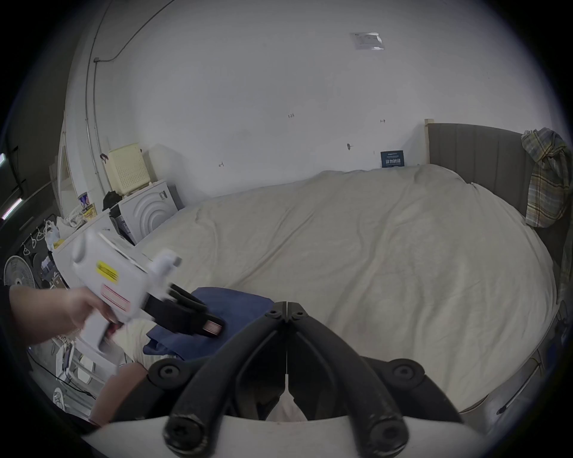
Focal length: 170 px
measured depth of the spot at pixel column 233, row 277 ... 0.41 metres.
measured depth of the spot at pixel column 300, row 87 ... 0.86 metres.
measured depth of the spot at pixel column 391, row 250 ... 0.34 metres.
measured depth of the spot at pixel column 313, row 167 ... 1.13 metres.
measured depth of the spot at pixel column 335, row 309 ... 0.27 metres.
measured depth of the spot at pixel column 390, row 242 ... 0.36 metres.
